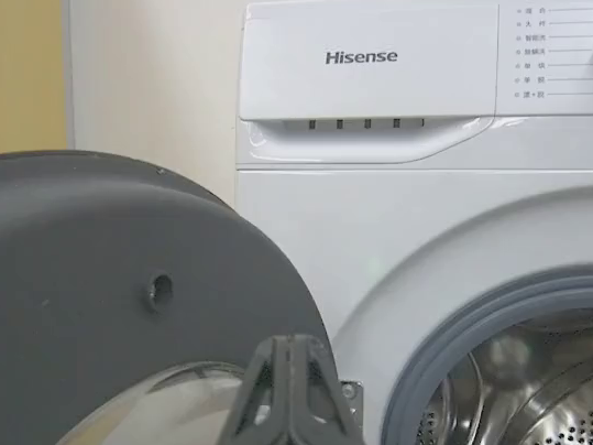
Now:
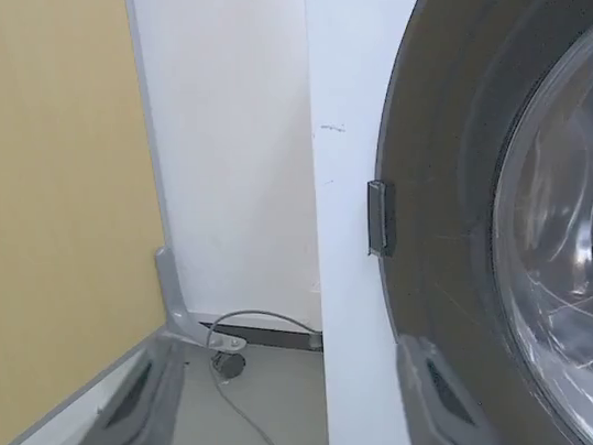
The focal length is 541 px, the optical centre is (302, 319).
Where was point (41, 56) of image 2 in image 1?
out of view
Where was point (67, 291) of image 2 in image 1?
out of view
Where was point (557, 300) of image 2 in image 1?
out of view
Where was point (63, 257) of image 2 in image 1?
out of view
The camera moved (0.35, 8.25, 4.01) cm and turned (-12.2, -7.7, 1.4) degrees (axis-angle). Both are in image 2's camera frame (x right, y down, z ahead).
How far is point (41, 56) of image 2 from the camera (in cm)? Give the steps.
In image 1: out of view, so can't triangulate
Depth by eye ≈ 82.5 cm
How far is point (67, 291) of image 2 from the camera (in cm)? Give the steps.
In image 1: out of view, so can't triangulate
Depth by eye ≈ 94.8 cm
